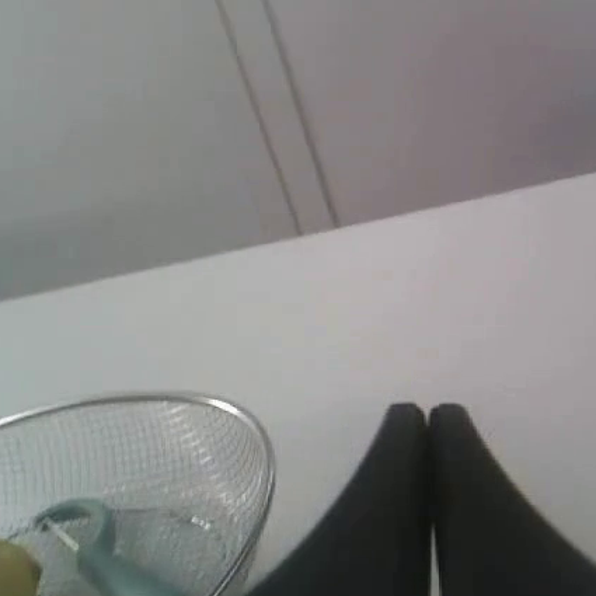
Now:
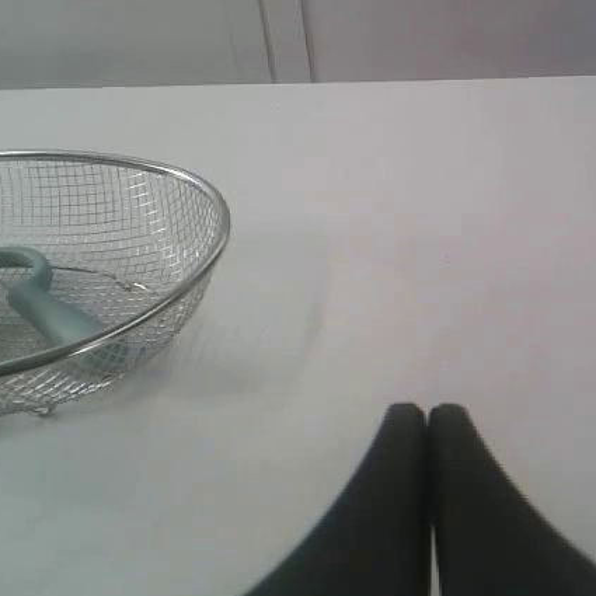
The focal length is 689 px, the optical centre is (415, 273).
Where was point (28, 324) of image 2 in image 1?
[100, 588]
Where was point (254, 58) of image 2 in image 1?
[266, 196]
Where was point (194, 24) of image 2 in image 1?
[205, 179]
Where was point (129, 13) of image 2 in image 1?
[144, 181]
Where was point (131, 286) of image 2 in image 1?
[189, 521]
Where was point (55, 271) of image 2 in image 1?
[116, 517]
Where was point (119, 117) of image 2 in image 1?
[152, 312]
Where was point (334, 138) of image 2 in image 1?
[357, 299]
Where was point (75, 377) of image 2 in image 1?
out of view
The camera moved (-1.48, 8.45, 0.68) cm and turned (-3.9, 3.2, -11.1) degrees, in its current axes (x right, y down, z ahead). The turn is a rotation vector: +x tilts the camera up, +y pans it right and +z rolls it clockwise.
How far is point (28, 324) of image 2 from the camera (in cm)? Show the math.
In image 1: (100, 588)
Lens distortion: small
Without the rotation = (100, 588) rotated by (3.9, -3.2, 11.1) degrees = (10, 472)
Disparity in y = 472 - 324 = 148 px
Pixels from centre = 472 - 273 = 199 px
Depth = (focal length · move down - pixels from centre · move ahead) / disparity = (689 · 8.45 - 199 · 0.68) / 148 = (5822.05 - 135.32) / 148 = 5686.73 / 148 = 38.4 cm
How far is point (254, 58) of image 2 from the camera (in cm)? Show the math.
In image 1: (266, 196)
Lens distortion: small
Without the rotation = (266, 196) rotated by (3.9, -3.2, 11.1) degrees = (246, 115)
Disparity in y = 115 - 58 = 57 px
Pixels from centre = 115 - 273 = -158 px
Depth = (focal length · move down - pixels from centre · move ahead) / disparity = (689 · 8.45 - (-158) · 0.68) / 57 = (5822.05 - (-107.44)) / 57 = 5929.49 / 57 = 104.0 cm
